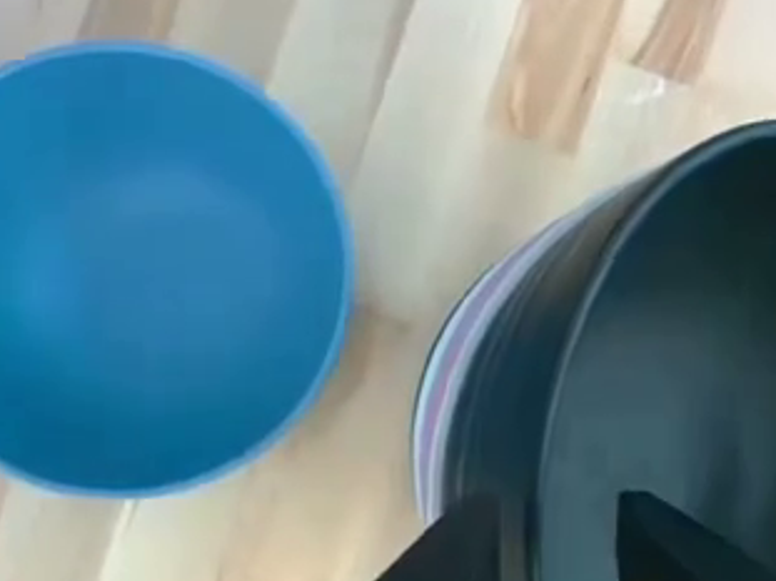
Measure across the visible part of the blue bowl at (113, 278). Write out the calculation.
Physical size ~ 14.7 cm
Edge pixels: (113, 43), (113, 494)
Size in the image = 494 - 43 = 451 px
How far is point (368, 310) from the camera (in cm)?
34.0
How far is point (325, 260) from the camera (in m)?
0.285
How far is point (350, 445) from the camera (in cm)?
33.8
